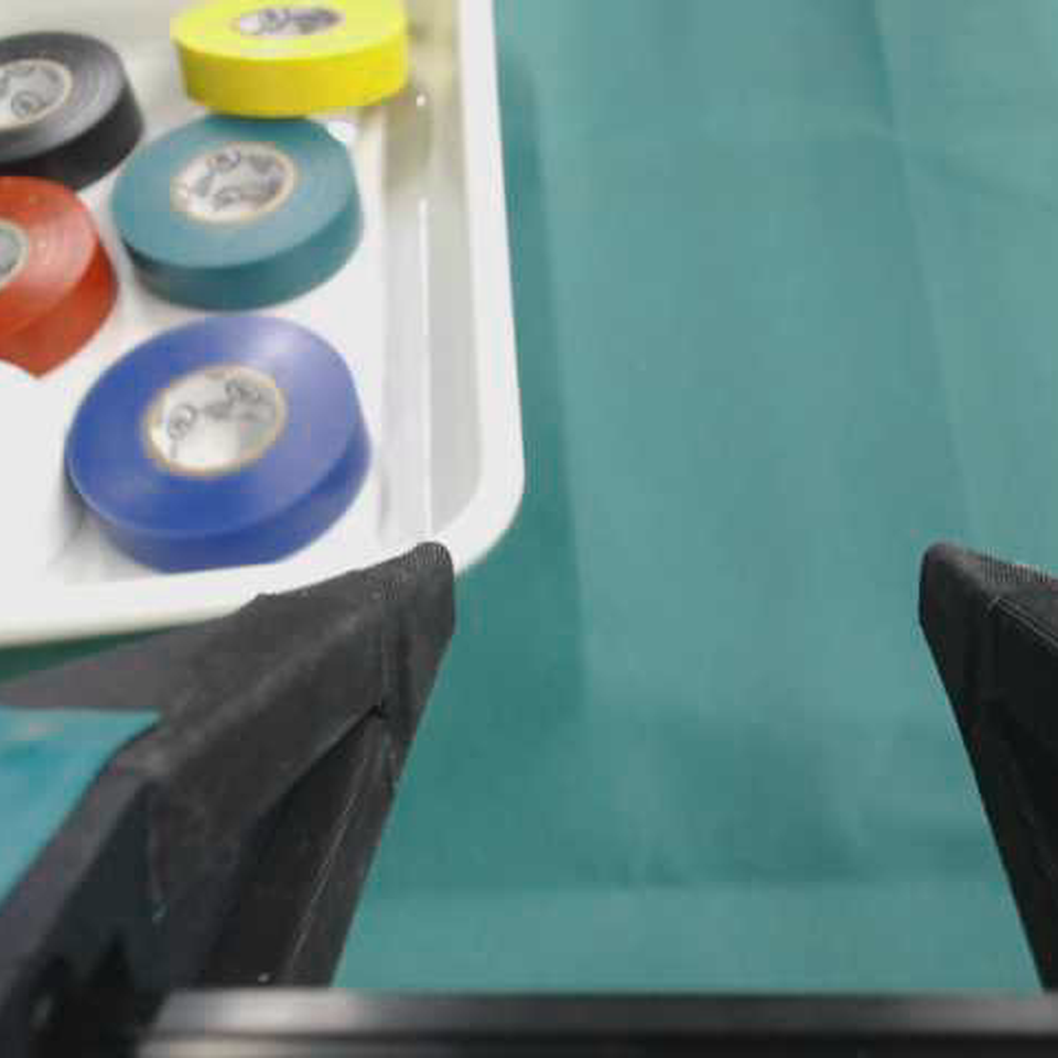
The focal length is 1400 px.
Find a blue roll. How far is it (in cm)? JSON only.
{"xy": [219, 441], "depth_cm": 38.7}
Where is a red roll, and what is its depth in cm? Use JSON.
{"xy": [34, 265], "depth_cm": 40.7}
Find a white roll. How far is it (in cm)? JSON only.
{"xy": [18, 512], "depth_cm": 35.1}
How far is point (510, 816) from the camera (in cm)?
31.8
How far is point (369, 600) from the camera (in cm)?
14.0
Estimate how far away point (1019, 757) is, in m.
0.138
